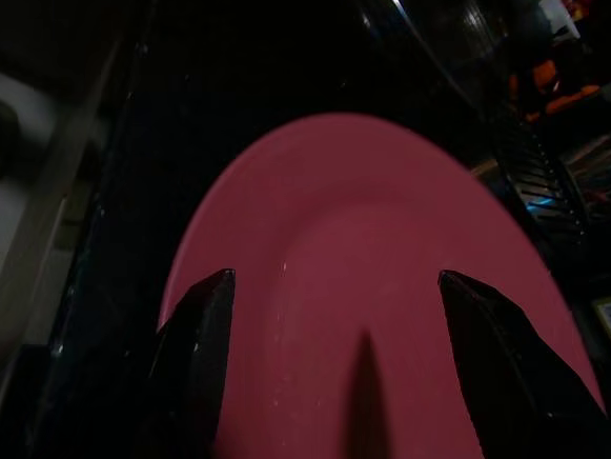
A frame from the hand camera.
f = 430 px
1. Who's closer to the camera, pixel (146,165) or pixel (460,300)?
Pixel (460,300).
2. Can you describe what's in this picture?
A dim close-up shows a round reddish-pink plate on a dark surface, with two black gripper fingers in front of it and a dark rack-like item at the upper right.
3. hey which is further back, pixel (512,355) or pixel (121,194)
Pixel (121,194).
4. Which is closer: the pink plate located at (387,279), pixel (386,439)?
Pixel (386,439).
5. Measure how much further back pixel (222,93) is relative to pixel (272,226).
~3.8 centimetres.
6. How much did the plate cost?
I can't tell the plate's price from the photo.
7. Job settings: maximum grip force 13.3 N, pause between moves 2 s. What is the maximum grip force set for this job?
13.3 N
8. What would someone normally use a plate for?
Serving or holding food.
